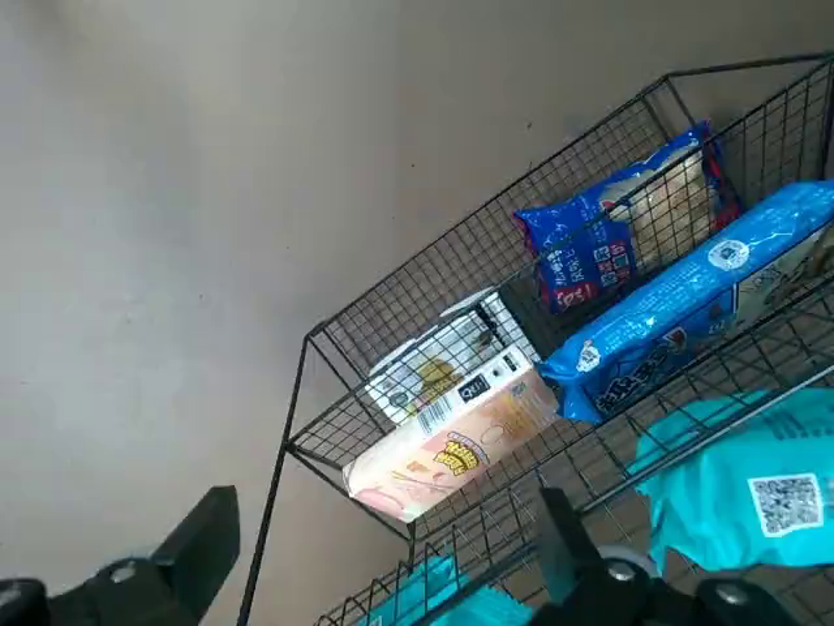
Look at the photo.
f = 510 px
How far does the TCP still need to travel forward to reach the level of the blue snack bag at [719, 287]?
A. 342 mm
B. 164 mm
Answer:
B
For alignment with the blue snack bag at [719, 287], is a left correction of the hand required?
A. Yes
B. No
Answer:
B
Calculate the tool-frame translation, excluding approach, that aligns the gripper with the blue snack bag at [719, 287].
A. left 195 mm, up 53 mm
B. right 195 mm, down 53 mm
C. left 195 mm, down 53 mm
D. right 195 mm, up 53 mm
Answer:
D
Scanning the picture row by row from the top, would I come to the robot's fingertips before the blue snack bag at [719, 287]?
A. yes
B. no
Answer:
B
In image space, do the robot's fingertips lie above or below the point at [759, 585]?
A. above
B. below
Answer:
A
